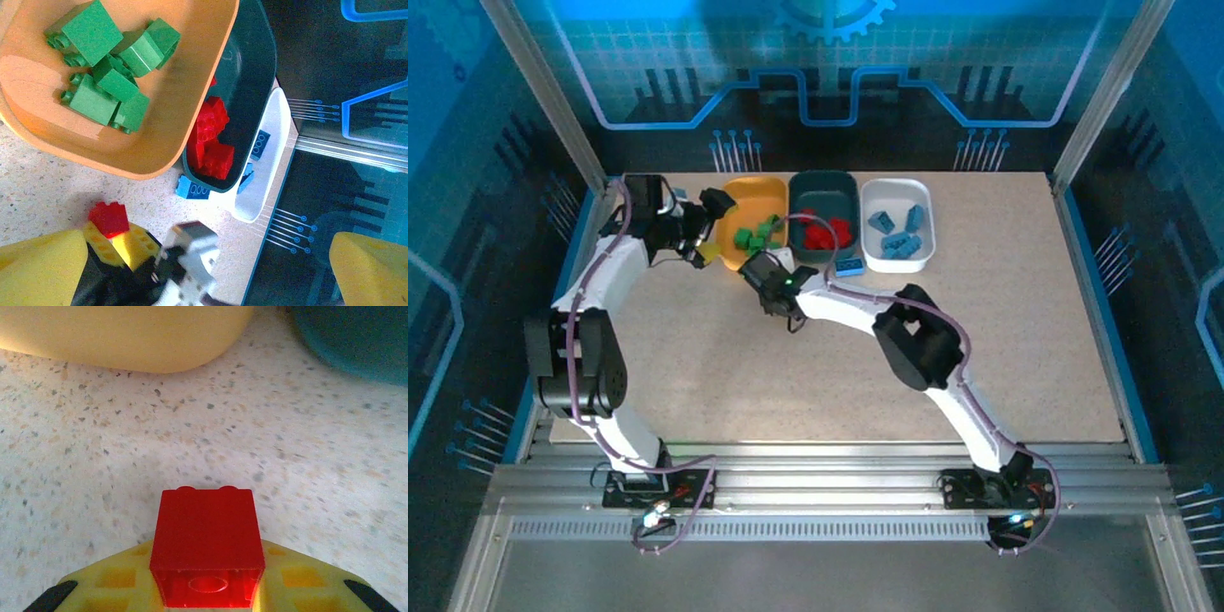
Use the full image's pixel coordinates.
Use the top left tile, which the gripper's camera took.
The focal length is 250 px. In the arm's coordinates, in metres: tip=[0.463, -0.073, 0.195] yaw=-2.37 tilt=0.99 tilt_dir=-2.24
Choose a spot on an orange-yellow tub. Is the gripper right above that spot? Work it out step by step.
Orange-yellow tub: pixel (140, 160)
Spot straight below the gripper: (12, 151)
Error right in the image ≈ 0.085 m
Error up in the image ≈ -0.026 m
Image right, in the arm's axes = (cos(yaw), sin(yaw)) = (cos(-2.37), sin(-2.37)) = (-0.717, -0.697)
Image up, in the arm's axes = (-sin(yaw), cos(yaw)) = (0.697, -0.717)
Move = error right · image right + error up · image up = 0.085 · (-0.717, -0.697) + (-0.026) · (0.697, -0.717) = (-0.079, -0.041) m
New position = tip + move = (0.463, -0.073) + (-0.079, -0.041) = (0.384, -0.114) m
Length of the move = √((-0.079)² + (-0.041)²) = 0.089 m
Lined up (within 0.02 m)? 0.089 ≥ 0.02, so no
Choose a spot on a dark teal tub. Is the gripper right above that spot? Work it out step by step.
Dark teal tub: pixel (251, 83)
Spot straight below the gripper: (12, 151)
Error right in the image ≈ 0.338 m
Error up in the image ≈ 0.027 m
Image right, in the arm's axes = (cos(yaw), sin(yaw)) = (cos(-2.37), sin(-2.37)) = (-0.717, -0.697)
Image up, in the arm's axes = (-sin(yaw), cos(yaw)) = (0.697, -0.717)
Move = error right · image right + error up · image up = 0.338 · (-0.717, -0.697) + 0.027 · (0.697, -0.717) = (-0.224, -0.255) m
New position = tip + move = (0.463, -0.073) + (-0.224, -0.255) = (0.239, -0.328) m
Length of the move = √((-0.224)² + (-0.255)²) = 0.339 m
Lined up (within 0.02 m)? 0.339 ≥ 0.02, so no
